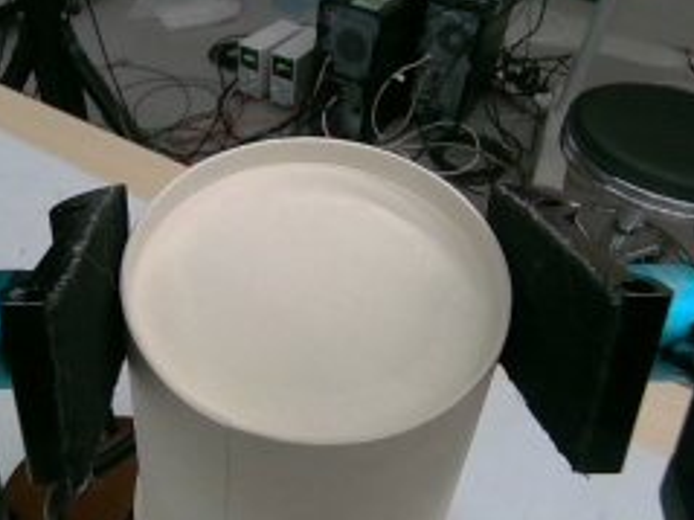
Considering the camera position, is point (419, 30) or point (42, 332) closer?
point (42, 332)

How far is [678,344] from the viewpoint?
0.283ft

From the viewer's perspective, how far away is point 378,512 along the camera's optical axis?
8.8 cm

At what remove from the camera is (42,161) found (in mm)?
493

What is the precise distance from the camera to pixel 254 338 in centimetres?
8.5

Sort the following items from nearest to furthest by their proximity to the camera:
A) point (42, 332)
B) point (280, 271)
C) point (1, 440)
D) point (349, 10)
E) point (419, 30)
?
point (42, 332), point (280, 271), point (1, 440), point (349, 10), point (419, 30)

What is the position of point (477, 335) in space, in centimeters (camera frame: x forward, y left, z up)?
(9.0, -1.7, -1.0)

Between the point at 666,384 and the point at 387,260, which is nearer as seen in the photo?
the point at 387,260

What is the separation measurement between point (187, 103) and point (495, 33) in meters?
0.869

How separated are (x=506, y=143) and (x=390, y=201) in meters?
1.777

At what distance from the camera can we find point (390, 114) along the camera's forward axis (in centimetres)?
175.9

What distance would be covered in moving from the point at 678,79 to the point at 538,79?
1.675ft

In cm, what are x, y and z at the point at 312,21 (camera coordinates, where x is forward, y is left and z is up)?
(226.0, 13.0, 84.9)

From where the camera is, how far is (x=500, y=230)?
10.6cm

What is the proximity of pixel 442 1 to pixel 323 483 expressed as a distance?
169.8 cm

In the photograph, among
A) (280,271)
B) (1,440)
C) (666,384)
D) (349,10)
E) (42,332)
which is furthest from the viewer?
(349,10)

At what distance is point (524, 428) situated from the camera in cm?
36.9

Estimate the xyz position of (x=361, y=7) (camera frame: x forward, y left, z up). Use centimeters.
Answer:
(150.2, -2.9, 59.2)

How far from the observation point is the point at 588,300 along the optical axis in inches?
3.27

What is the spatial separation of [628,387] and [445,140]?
174.4 centimetres

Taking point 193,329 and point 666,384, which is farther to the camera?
point 666,384

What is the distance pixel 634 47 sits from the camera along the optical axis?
2271 mm

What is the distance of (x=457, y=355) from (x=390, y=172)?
0.108 ft
